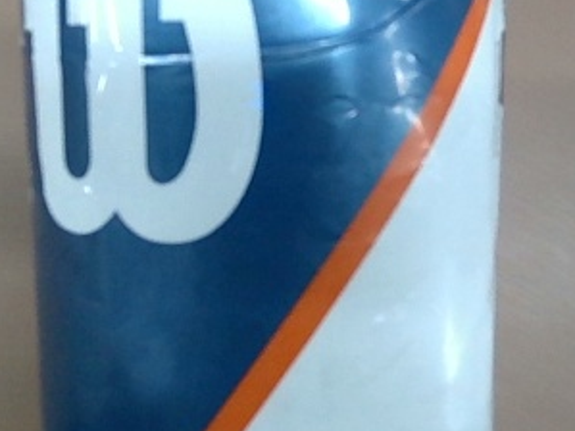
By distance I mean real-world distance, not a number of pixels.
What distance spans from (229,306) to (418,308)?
23 millimetres

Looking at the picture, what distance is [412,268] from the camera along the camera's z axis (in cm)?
9.1

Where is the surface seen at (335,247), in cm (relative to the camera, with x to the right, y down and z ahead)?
(0.6, 0.4, 8.8)

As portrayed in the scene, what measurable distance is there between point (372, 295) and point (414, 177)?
0.015m

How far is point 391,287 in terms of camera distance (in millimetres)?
91

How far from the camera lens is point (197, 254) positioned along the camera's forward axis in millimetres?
88

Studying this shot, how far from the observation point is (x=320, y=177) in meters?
0.087

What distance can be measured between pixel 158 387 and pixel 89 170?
0.090ft

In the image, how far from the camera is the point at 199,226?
0.289 feet

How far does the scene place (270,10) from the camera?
84 mm

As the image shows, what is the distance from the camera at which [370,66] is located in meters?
0.086

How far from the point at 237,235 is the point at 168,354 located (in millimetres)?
17

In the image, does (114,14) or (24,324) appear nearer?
(114,14)

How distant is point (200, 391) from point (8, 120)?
220 mm

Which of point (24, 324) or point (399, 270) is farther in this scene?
point (24, 324)

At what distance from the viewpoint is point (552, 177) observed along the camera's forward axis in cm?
27.7

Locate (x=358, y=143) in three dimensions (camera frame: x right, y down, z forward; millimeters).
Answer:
(8, -9, 87)

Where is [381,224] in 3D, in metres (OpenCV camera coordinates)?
(0.011, 0.001, 0.089)

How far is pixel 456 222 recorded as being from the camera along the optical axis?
94mm
